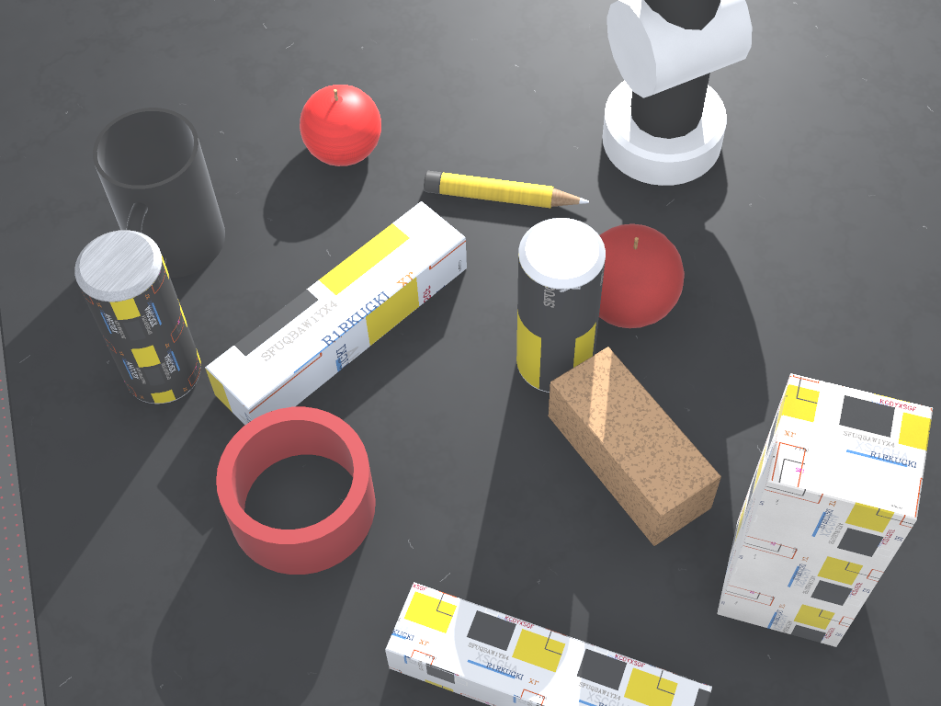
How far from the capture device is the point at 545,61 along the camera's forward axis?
1.075 meters

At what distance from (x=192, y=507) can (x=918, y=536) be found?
468 mm

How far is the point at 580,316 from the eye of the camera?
83.4 cm

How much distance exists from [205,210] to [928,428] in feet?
1.672

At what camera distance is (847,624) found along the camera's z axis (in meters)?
0.784

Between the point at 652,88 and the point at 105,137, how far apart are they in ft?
1.230

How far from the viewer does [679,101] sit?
3.121 ft

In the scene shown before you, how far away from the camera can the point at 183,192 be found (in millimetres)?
903

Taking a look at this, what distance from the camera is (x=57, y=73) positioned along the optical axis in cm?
107.9

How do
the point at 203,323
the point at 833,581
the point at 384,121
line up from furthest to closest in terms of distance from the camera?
the point at 384,121 → the point at 203,323 → the point at 833,581

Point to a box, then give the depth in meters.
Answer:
(632, 446), 0.838 meters

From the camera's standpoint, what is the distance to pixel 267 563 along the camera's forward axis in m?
0.843

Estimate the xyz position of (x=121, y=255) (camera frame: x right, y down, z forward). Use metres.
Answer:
(-0.213, -0.060, 0.817)

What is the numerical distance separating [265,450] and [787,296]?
0.382 meters

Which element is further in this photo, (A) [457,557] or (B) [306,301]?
(B) [306,301]

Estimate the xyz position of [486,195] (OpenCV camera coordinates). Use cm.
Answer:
(1.2, -11.7, 99.2)

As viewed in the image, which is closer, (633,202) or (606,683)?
(606,683)

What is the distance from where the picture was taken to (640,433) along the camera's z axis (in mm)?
843
